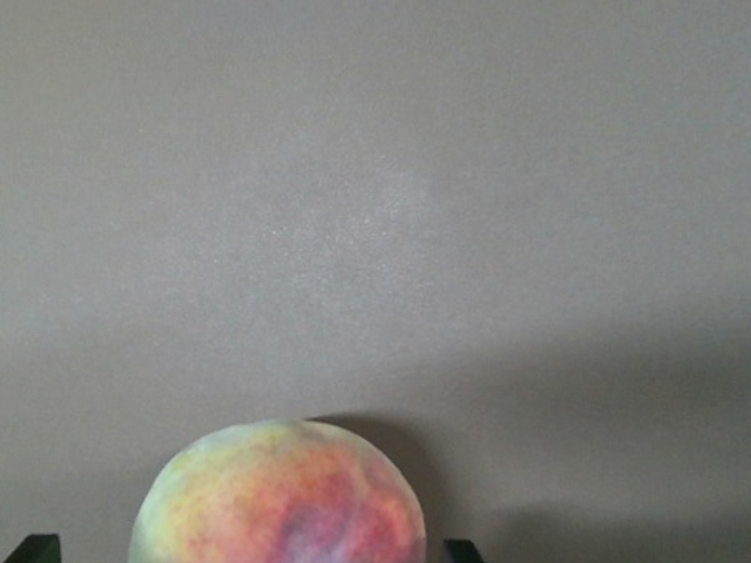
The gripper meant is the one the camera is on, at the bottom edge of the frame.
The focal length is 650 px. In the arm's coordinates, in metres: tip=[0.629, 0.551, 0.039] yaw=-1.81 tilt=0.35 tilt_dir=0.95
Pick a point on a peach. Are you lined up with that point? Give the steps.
Peach: at (269, 509)
Where the gripper would land: (256, 553)
Gap right in the image ≈ 0.010 m
Gap up in the image ≈ 0.017 m
Image right, in the arm's axes = (cos(yaw), sin(yaw)) = (cos(-1.81), sin(-1.81)) = (-0.237, -0.972)
Image up, in the arm's axes = (-sin(yaw), cos(yaw)) = (0.972, -0.237)
Move = gap right × image right + gap up × image up = 0.010 × (-0.237, -0.972) + 0.017 × (0.972, -0.237) = (0.014, -0.014) m
New position = tip + move = (0.629, 0.551) + (0.014, -0.014) = (0.643, 0.537) m
Length of the move = √(0.014² + (-0.014)²) = 0.01980 m
Lined up (within 0.02 m)? 0.01980 < 0.02, so yes
